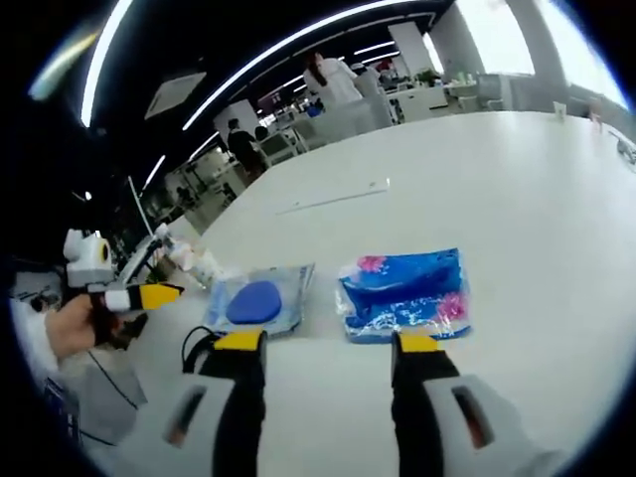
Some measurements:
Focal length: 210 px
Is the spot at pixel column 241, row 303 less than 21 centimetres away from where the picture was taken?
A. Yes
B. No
B
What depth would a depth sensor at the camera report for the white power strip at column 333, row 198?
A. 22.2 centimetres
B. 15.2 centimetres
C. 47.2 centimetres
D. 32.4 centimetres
C
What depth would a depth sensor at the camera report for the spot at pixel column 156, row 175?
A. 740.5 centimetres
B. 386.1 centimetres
B
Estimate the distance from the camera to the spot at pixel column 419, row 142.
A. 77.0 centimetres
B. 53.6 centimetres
B
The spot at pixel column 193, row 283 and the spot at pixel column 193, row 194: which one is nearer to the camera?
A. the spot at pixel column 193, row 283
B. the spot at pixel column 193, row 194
A
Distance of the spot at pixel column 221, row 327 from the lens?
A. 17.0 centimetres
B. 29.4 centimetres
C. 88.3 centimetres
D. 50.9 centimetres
B
